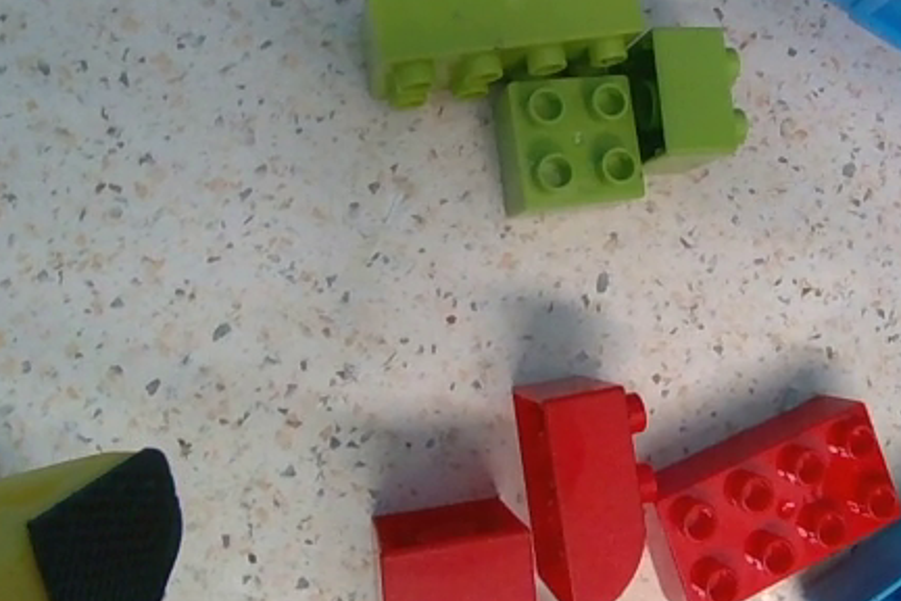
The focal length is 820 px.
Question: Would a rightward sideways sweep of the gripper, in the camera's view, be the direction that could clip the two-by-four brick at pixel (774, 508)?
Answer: yes

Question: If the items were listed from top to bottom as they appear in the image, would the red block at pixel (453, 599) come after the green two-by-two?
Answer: yes

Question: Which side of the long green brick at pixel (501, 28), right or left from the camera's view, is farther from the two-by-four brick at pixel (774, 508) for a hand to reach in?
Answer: left

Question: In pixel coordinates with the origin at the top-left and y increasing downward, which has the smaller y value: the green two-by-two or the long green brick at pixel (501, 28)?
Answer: the long green brick

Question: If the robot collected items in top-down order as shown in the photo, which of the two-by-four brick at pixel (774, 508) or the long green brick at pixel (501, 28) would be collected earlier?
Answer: the long green brick

